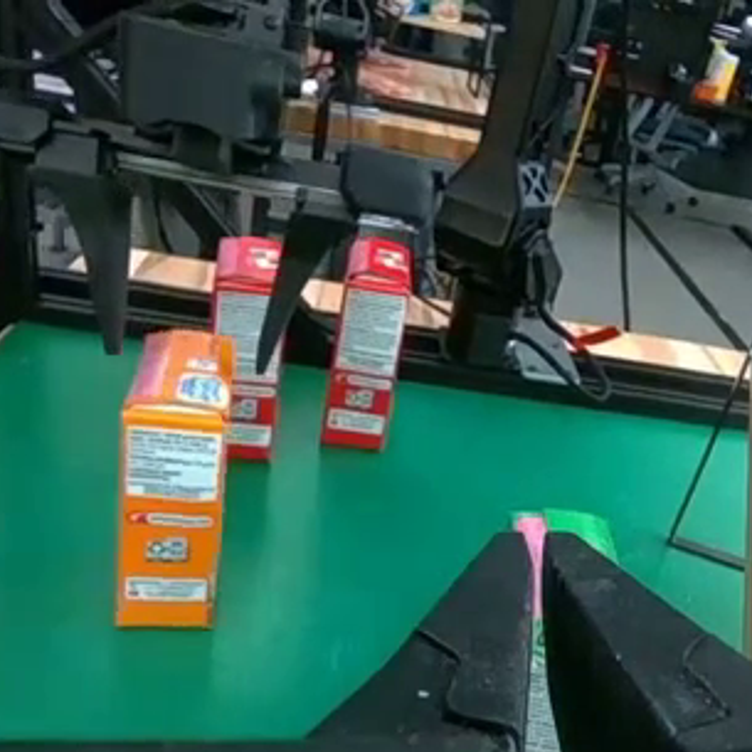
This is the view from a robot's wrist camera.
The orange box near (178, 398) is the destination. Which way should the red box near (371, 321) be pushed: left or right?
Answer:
left
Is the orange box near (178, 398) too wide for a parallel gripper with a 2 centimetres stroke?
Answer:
yes
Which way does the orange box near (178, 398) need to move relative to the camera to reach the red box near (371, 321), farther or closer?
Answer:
farther
